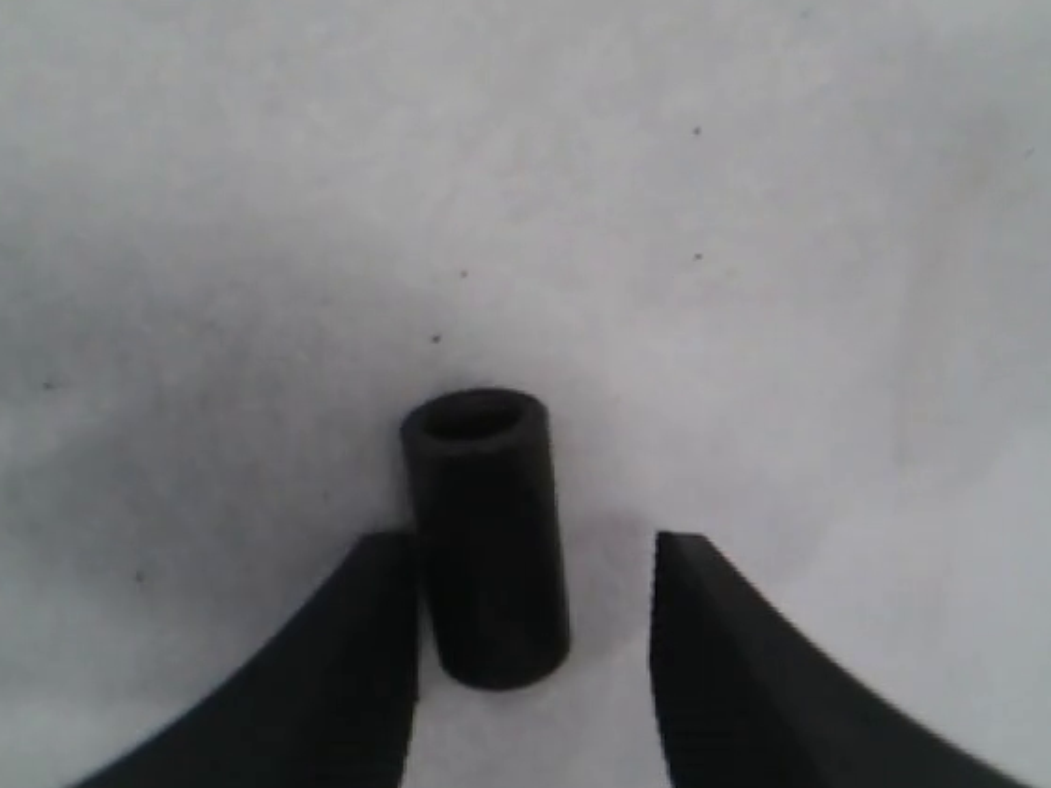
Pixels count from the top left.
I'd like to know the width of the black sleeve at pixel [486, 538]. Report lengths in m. 0.017 m
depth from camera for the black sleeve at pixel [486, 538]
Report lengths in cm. 10.8 cm
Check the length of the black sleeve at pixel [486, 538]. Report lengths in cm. 3.8 cm
